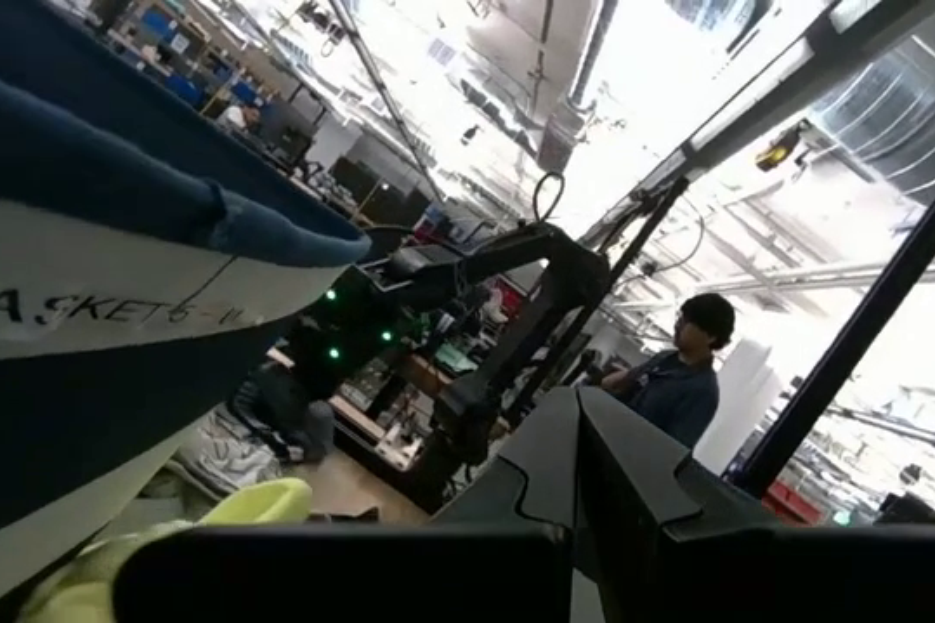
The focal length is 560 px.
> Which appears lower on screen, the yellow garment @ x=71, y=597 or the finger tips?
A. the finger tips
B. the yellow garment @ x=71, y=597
B
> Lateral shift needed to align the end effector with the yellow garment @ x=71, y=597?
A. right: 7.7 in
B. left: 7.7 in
B
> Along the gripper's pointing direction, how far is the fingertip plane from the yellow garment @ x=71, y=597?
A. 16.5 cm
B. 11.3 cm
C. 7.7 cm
C
